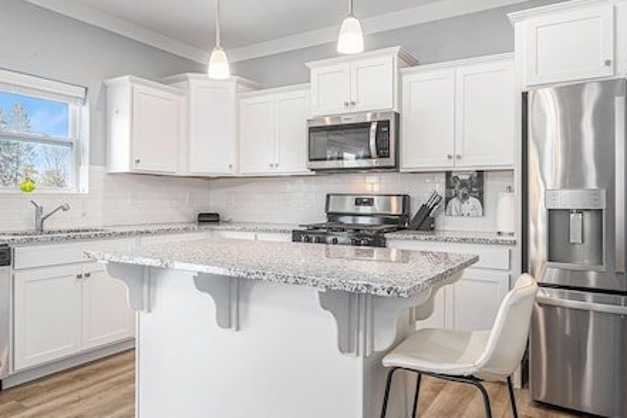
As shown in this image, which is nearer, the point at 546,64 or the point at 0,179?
the point at 546,64

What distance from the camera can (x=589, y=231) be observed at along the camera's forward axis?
270 cm

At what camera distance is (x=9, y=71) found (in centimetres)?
343

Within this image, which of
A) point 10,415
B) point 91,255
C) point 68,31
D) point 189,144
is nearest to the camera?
point 91,255

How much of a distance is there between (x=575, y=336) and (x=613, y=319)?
22 centimetres

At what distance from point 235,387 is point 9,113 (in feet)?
9.46

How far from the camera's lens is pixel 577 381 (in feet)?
9.02

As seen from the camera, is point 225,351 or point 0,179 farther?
point 0,179

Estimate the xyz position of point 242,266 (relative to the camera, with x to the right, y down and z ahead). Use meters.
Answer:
(-0.24, 0.20, 1.65)

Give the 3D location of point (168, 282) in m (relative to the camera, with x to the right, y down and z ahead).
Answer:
(-0.69, 0.35, 2.26)

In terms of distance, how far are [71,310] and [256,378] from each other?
1.92m

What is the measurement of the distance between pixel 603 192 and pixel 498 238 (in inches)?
31.2

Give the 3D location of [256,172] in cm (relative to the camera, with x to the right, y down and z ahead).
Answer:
(-56, -36, 467)

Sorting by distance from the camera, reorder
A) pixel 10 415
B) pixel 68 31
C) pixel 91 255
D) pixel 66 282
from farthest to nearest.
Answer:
pixel 68 31 > pixel 66 282 > pixel 10 415 > pixel 91 255

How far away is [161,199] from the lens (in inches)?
186

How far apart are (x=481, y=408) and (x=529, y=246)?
3.15ft

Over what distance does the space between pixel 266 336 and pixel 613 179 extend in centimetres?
202

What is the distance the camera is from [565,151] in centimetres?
275

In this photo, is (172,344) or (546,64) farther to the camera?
(546,64)

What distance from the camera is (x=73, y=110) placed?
401 centimetres

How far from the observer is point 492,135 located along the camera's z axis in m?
3.57

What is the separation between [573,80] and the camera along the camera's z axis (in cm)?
286

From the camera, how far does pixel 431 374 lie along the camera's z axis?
1.67 metres
